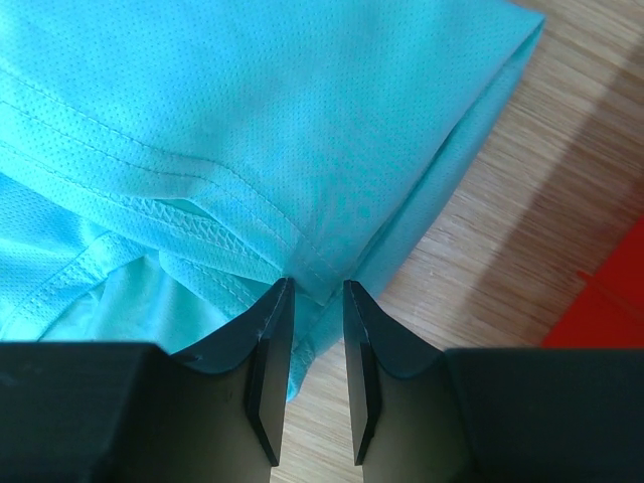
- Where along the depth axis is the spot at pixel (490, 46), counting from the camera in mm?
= 120
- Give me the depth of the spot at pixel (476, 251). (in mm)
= 154
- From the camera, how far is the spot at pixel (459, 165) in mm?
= 136
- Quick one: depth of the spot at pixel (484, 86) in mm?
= 126
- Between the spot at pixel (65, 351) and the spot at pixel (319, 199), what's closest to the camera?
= spot at pixel (65, 351)
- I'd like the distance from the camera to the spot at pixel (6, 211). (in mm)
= 149
